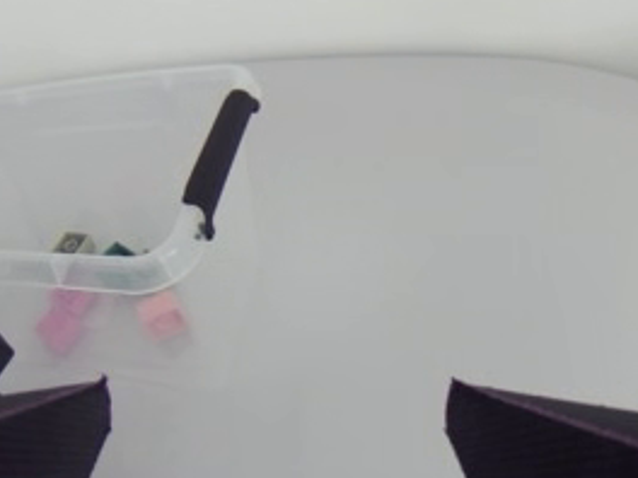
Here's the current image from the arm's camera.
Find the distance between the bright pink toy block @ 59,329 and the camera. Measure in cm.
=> It's about 45.3 centimetres away.
